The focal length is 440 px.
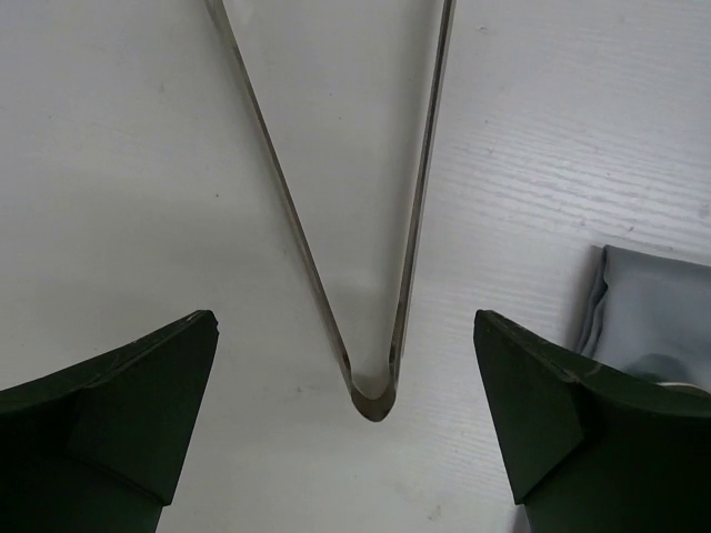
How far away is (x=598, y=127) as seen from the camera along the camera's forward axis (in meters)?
0.20

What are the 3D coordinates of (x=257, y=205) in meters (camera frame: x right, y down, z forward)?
(-0.050, -0.033, 0.212)

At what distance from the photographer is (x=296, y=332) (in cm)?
21.8

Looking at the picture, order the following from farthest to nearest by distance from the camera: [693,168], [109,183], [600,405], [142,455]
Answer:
[109,183] > [693,168] > [142,455] > [600,405]

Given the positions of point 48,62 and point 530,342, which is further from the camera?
point 48,62

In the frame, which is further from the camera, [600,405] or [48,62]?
[48,62]

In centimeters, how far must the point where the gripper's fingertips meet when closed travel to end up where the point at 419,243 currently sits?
7.5

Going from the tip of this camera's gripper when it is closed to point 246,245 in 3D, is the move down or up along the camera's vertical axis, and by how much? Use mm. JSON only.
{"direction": "up", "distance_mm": 29}

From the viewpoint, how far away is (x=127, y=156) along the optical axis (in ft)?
0.70

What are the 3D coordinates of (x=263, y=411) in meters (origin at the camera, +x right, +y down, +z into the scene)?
(-0.049, 0.072, 0.224)

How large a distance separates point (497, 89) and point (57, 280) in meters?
0.24

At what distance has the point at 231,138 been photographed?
0.687ft

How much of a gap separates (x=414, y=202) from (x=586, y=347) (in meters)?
0.10

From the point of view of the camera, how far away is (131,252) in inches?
8.65

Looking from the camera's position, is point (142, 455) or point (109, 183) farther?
point (109, 183)

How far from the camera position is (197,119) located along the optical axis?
0.21 meters

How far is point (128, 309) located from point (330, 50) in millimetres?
164

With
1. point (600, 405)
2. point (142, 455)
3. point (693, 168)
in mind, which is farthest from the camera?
point (693, 168)

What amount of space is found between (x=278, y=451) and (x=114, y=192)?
156 mm

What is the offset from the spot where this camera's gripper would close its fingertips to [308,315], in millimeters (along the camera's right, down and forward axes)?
(-19, 5, 67)

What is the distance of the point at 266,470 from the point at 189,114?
0.606 ft

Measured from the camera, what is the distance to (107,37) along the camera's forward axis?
0.21 m

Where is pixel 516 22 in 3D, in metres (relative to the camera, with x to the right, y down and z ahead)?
(0.071, -0.113, 0.194)

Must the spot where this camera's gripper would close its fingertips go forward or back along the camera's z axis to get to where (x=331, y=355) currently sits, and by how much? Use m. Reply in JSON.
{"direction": "forward", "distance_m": 0.069}

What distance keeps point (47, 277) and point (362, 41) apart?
0.653ft

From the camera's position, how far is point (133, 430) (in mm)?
99

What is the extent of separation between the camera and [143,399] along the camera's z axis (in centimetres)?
10.3
